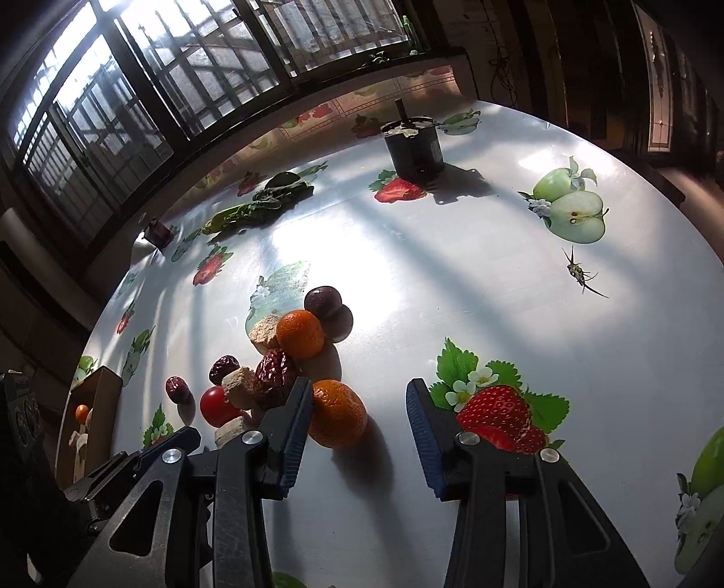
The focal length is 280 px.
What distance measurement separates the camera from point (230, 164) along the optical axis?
51.7cm

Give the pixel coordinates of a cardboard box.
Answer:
(97, 407)

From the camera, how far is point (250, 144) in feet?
1.591

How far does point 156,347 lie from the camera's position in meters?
0.280

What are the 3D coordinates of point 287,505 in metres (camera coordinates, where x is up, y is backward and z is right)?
(-0.111, -0.128, -0.040)

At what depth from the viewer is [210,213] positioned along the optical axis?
0.512 m

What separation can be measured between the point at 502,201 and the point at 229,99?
4.504ft

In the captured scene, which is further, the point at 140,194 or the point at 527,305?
the point at 140,194

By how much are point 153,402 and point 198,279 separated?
17.6 centimetres

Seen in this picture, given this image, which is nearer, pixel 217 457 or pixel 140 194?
pixel 217 457

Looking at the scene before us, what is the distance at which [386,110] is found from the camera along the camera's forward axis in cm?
43.2

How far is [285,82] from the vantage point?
88.4 cm

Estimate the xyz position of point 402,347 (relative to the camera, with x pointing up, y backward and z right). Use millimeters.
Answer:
(-21, -164, 27)

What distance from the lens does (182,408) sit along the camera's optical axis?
202 mm

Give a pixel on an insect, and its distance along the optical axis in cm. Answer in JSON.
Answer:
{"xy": [577, 272], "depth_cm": 14.1}

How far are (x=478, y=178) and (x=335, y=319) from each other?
0.668ft

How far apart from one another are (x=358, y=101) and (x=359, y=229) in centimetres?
37.0

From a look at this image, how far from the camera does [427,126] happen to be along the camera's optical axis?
9.32 inches

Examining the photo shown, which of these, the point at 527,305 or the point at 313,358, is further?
the point at 313,358
